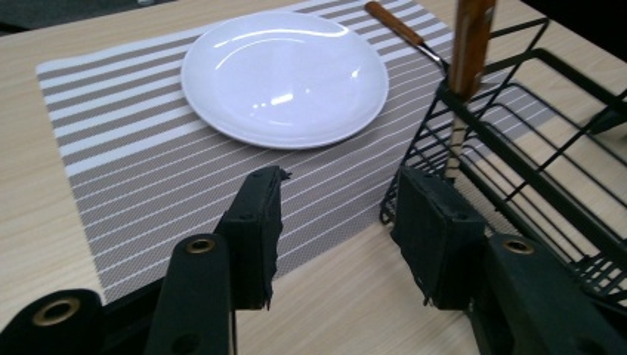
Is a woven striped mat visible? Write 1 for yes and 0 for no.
1
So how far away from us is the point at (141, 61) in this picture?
33.1 cm
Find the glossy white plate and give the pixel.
(286, 73)
